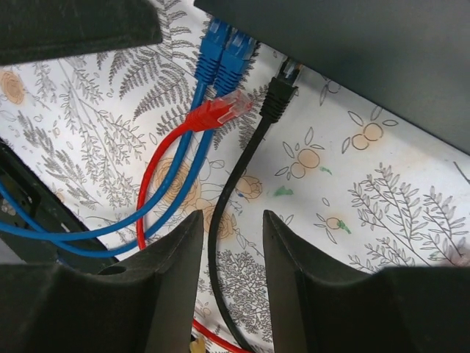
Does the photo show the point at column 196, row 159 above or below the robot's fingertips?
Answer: above
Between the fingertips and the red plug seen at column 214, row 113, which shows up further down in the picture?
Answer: the fingertips
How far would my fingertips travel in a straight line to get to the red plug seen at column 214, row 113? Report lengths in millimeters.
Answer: 55 millimeters
